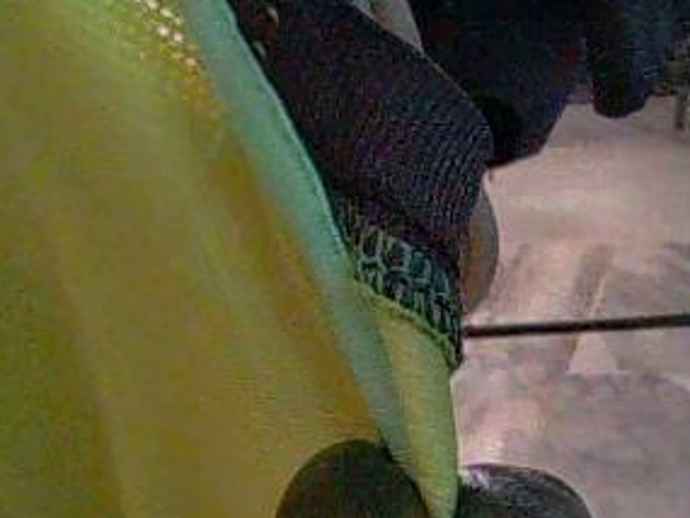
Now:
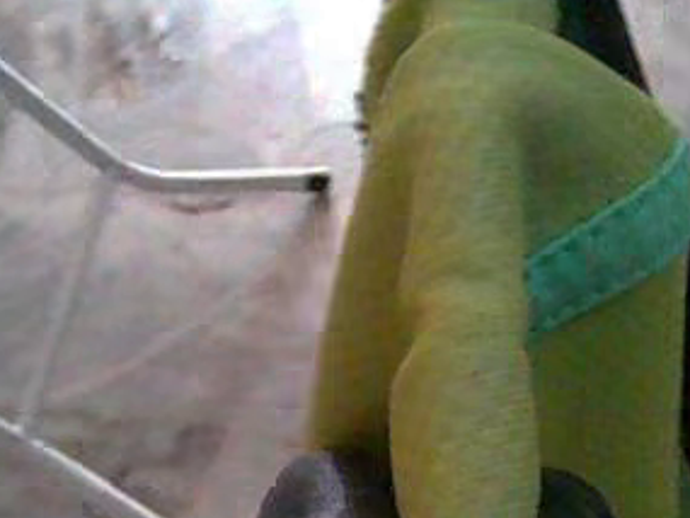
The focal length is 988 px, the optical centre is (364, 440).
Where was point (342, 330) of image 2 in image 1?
moved
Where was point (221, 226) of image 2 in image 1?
out of view
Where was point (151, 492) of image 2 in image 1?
out of view
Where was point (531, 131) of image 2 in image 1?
moved
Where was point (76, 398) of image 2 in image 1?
out of view
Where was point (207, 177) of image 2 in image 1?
out of view
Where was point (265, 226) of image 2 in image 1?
out of view
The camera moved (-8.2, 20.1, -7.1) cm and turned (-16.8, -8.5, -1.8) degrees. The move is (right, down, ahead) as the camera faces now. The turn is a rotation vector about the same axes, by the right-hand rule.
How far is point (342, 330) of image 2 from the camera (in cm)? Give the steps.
Same point in image 1: it moved, so can't triangulate
Estimated depth ≈ 8.9 cm
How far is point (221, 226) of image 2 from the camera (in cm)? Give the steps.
Same point in image 1: out of view, so can't triangulate
Estimated depth ≈ 110.4 cm
